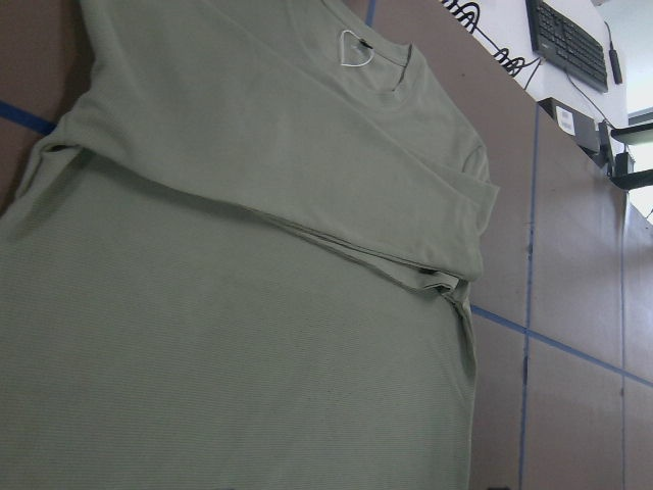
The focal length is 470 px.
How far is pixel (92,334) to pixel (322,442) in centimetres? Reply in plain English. The distance is about 22.5 centimeters.
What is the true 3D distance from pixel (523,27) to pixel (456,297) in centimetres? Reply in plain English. Around 79.4 centimeters, point to point.
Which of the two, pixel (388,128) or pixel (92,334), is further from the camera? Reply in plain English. Probably pixel (388,128).
